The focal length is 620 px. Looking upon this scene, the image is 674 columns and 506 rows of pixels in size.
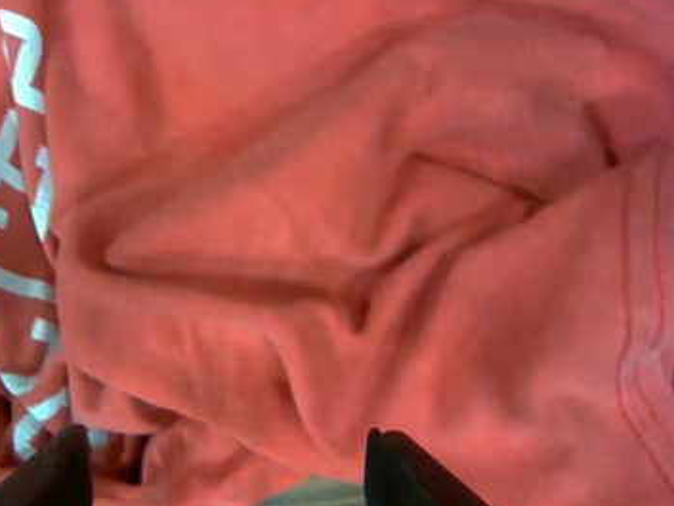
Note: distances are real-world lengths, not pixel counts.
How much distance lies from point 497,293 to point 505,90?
0.211 feet

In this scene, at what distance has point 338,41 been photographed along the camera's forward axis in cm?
21.1

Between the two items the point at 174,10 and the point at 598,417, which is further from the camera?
the point at 174,10

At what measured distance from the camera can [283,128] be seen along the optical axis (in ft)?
0.696

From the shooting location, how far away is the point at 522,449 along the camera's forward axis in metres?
0.194

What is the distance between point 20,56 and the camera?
218 millimetres

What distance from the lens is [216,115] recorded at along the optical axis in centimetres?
21.8

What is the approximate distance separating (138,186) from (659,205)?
16.5 centimetres

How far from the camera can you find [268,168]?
21.1 centimetres

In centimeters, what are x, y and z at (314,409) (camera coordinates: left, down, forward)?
(0.8, 5.0, 20.1)

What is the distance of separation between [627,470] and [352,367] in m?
0.082

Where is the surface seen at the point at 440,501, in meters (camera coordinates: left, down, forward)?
(-0.011, 0.028, 0.072)

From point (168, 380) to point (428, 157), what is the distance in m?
0.116

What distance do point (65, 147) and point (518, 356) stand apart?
0.560 ft

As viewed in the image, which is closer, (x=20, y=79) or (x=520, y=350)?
(x=520, y=350)

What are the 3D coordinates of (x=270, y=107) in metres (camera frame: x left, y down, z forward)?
(0.024, -0.051, 0.215)

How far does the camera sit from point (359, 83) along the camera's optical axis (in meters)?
0.210

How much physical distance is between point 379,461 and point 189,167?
154 millimetres

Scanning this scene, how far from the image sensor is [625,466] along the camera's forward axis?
192 mm

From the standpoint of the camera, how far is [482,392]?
0.636 feet
